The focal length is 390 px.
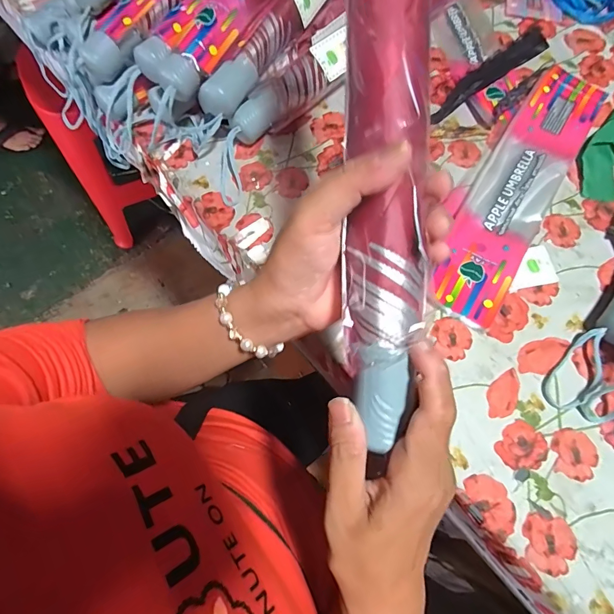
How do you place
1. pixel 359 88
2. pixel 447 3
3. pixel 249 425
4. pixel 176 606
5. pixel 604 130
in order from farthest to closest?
1. pixel 447 3
2. pixel 604 130
3. pixel 249 425
4. pixel 359 88
5. pixel 176 606

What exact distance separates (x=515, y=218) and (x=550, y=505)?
0.266 metres

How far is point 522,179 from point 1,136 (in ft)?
5.153

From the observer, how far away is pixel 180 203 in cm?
44.5

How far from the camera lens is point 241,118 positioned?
40.9 cm

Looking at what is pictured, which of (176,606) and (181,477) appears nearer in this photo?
(176,606)

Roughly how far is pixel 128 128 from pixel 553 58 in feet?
1.719

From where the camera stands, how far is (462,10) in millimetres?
515

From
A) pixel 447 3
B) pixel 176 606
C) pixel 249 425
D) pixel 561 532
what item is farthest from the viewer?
pixel 447 3

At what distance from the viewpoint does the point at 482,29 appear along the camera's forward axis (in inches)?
20.01

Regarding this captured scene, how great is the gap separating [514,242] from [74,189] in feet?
4.453

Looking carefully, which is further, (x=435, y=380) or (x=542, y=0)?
(x=542, y=0)

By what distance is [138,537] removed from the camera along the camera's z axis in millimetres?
173

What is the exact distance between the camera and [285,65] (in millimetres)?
438

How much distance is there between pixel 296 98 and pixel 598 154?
0.339 metres

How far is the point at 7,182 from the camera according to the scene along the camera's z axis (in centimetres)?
126.3

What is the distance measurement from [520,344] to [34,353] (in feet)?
1.268

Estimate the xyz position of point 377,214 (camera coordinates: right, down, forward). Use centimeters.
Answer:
(3.7, -4.9, 20.5)

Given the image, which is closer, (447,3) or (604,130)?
(604,130)

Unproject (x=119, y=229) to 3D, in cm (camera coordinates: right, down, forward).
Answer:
(-57.8, -23.8, 120.0)

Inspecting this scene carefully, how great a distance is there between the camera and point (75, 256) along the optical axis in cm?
127.0

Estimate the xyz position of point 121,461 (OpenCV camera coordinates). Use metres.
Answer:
(-0.090, 0.075, 0.189)

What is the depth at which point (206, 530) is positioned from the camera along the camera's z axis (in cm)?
19.7
